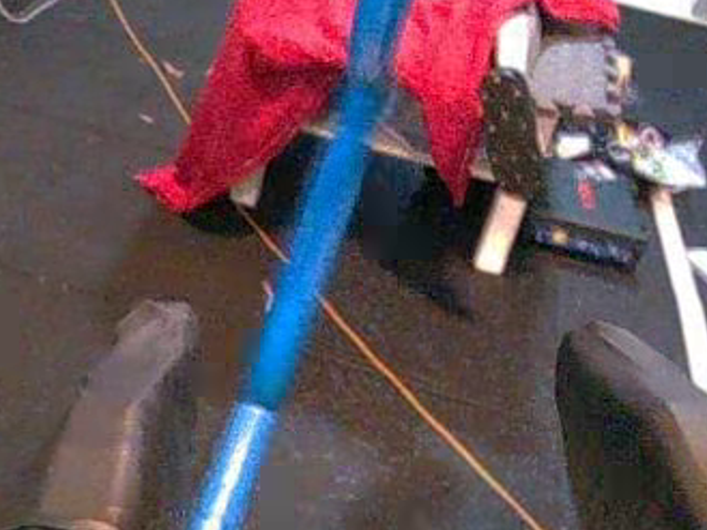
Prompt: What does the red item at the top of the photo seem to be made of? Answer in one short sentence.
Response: It seems to be made of fabric.

Prompt: What distance separates the red garment near <297, 9> from the camera (cm)? Return JSON.
Response: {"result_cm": 119.3}

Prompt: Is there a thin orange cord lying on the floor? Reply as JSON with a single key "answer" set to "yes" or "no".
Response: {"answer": "yes"}

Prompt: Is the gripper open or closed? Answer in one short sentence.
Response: The gripper is open.

